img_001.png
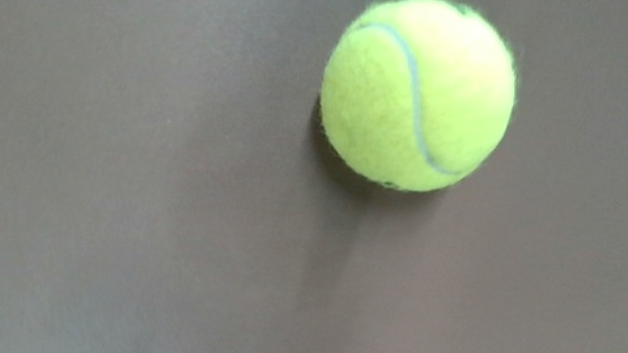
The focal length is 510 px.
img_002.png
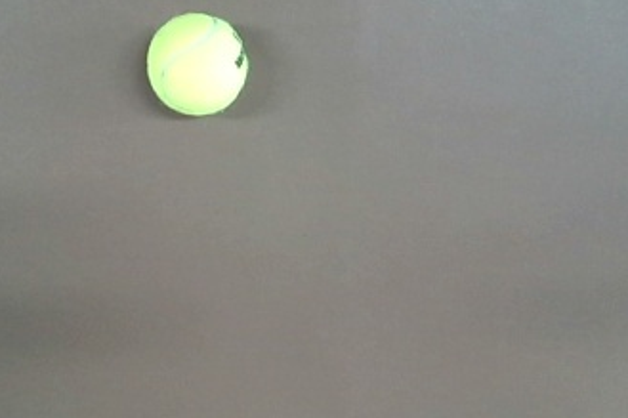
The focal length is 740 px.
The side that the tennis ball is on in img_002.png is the left.
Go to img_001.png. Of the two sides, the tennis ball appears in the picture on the right.
